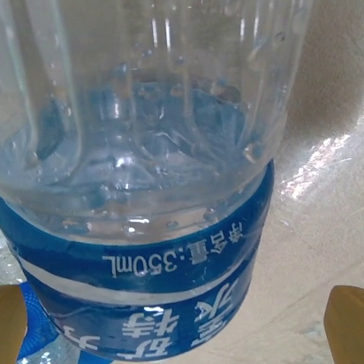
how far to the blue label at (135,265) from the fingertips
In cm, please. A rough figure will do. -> 3
